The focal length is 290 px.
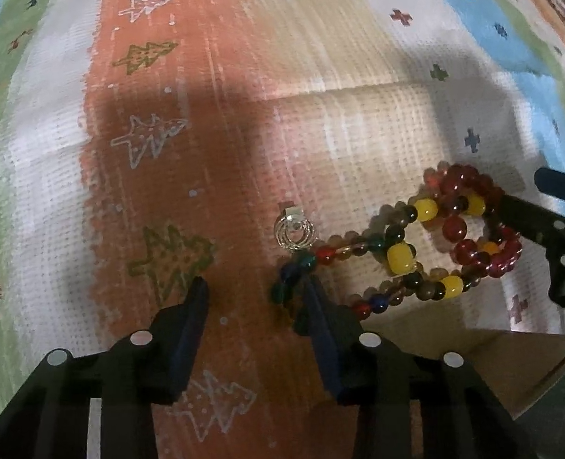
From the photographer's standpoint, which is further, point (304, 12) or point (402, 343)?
point (304, 12)

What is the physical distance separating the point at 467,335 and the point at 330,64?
0.580 feet

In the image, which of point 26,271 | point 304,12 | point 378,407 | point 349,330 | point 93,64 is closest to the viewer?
point 378,407

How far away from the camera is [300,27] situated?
0.157 m

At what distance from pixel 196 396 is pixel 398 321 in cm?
10.0

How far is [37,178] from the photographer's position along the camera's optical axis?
121 mm

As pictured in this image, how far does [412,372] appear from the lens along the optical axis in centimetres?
6.9

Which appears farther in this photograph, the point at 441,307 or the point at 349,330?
the point at 441,307

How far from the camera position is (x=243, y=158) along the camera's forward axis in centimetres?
13.6

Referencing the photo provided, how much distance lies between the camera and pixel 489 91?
0.520ft

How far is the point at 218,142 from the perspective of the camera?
0.445ft

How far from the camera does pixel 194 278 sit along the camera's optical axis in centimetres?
11.6

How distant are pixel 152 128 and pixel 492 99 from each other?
0.231m

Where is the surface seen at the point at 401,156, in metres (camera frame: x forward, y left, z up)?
(0.146, -0.066, 0.039)

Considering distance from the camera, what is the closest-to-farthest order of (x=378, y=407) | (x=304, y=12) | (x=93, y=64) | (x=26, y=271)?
(x=378, y=407) < (x=26, y=271) < (x=93, y=64) < (x=304, y=12)

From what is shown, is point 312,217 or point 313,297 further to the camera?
point 312,217

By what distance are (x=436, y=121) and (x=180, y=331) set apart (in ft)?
0.569

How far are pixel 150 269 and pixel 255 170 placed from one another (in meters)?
0.068

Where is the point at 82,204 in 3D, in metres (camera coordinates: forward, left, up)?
(0.122, 0.102, 0.012)

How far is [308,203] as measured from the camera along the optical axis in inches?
5.32

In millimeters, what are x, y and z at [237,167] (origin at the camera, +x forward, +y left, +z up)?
(135, 21, 30)

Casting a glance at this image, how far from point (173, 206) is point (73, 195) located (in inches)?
2.32

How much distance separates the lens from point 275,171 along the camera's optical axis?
5.36 inches
